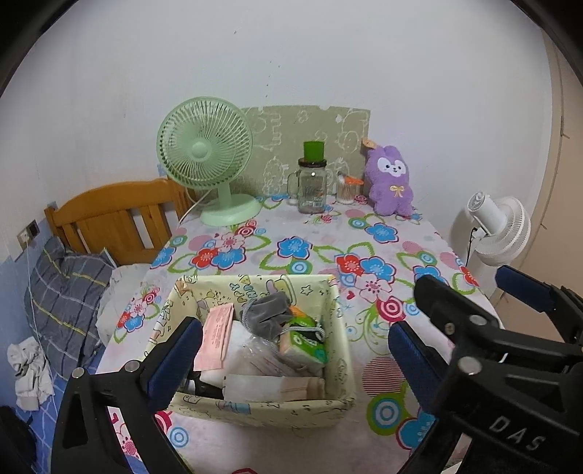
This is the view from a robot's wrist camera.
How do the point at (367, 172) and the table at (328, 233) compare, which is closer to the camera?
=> the table at (328, 233)
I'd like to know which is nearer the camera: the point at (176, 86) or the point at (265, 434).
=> the point at (265, 434)
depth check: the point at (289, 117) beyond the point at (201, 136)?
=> yes
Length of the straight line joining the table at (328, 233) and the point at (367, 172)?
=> approx. 24.3 cm
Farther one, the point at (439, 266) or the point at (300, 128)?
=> the point at (300, 128)
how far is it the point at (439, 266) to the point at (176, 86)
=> approx. 84.2 cm
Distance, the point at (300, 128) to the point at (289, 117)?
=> approx. 4.8 cm
